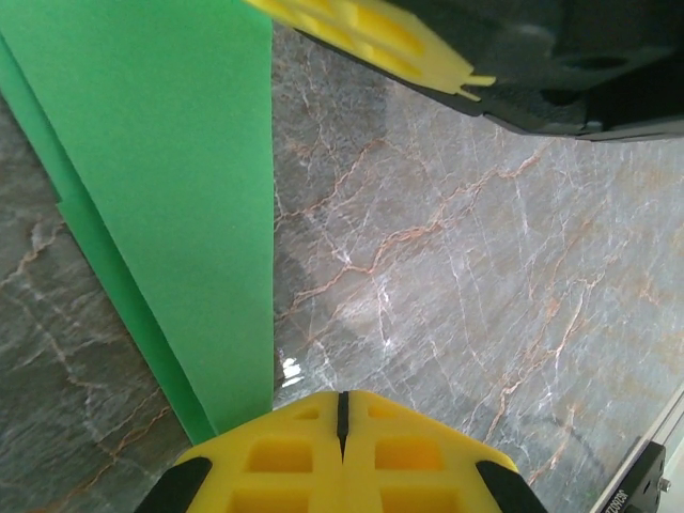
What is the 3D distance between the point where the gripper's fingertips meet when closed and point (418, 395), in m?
0.050

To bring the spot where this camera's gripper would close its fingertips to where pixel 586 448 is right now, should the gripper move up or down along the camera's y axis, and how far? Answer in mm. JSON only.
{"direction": "down", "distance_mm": 80}

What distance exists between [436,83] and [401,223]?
0.184 ft

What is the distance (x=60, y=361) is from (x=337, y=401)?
50 millimetres

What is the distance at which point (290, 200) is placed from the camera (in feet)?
0.306

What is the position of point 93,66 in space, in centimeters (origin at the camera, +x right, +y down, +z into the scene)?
(-3.8, -3.0, 6.5)

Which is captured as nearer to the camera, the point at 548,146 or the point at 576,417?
the point at 548,146

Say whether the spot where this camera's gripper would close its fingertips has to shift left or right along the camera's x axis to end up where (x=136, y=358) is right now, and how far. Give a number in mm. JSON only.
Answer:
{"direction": "left", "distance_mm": 39}

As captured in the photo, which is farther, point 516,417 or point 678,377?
point 678,377

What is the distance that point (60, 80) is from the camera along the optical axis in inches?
2.46

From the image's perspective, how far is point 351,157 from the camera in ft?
0.336

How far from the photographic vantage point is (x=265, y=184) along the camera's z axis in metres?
0.086

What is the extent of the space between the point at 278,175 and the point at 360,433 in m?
0.054

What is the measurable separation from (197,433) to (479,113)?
0.083 meters

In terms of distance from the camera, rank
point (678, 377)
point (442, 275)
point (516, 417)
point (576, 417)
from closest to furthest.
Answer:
point (442, 275) < point (516, 417) < point (576, 417) < point (678, 377)

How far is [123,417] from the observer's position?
7.8cm

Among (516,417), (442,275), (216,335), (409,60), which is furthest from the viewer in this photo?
(516,417)

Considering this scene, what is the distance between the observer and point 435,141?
12.1cm

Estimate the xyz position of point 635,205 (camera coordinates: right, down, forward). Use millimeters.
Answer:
(170, -30, 238)

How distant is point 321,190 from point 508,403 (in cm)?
13.3

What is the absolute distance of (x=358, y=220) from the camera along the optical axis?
107 mm

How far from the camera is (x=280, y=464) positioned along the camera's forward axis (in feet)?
0.236

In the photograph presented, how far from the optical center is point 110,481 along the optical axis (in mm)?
78

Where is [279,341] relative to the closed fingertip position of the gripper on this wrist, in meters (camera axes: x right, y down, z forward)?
(-0.015, -0.015, 0.004)

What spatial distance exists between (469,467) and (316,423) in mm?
27

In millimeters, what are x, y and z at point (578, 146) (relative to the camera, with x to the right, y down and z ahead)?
(104, -48, 180)

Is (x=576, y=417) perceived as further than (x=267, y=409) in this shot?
Yes
